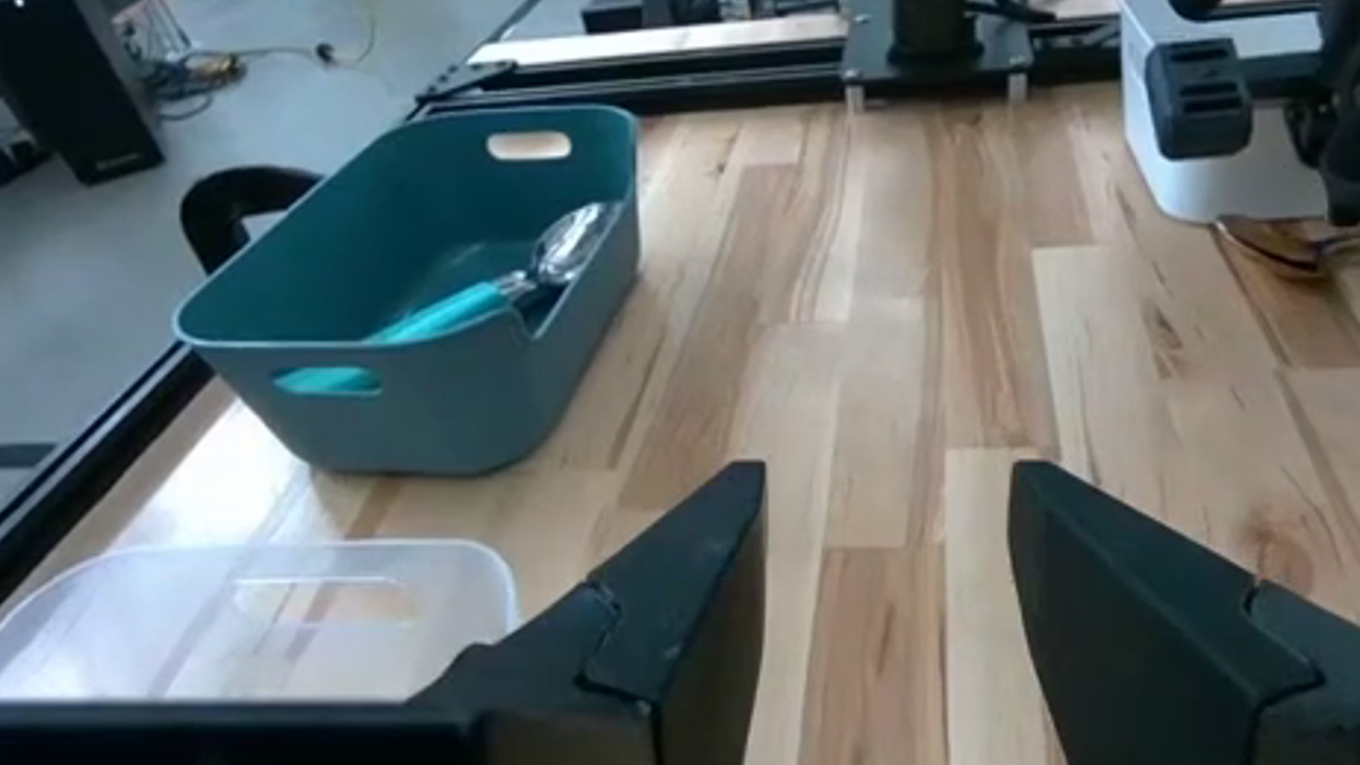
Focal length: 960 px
Would the teal bin at pixel 425,219 make it through a 20 inches-wide passage? (Y/N) Y
Work out which of the teal bin at pixel 425,219 and the white container at pixel 340,622 is closer to the camera. Reply in plain English. Of the teal bin at pixel 425,219 and the white container at pixel 340,622, the camera is closer to the white container.
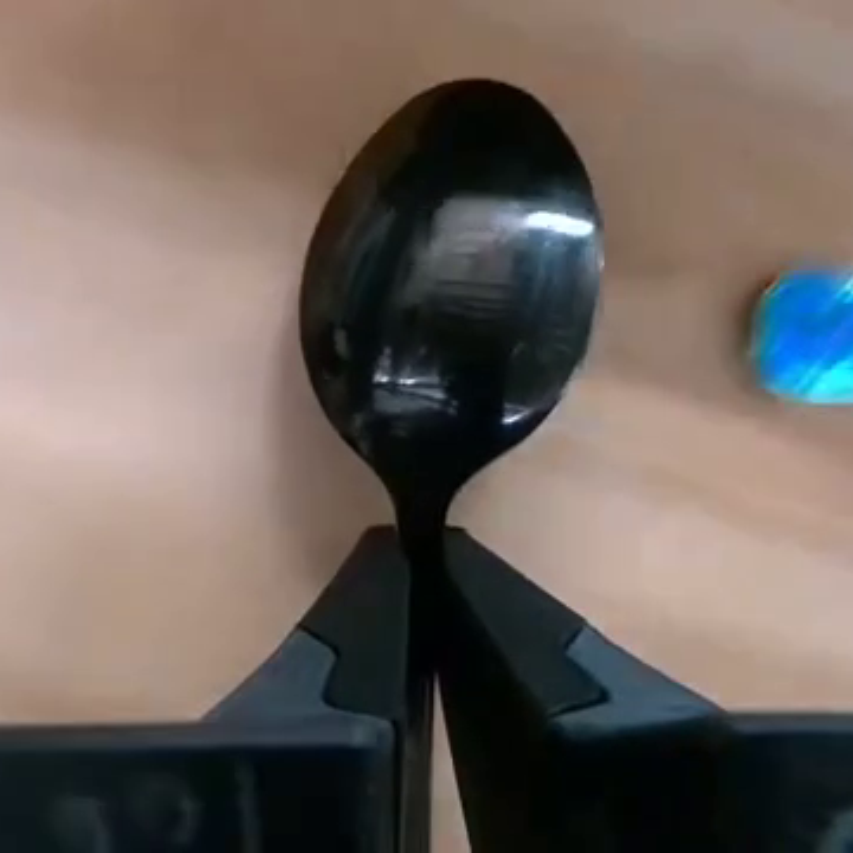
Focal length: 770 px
Would the black spoon at pixel 451,273 make it through a 0.7 inches-wide passage? (Y/N) N
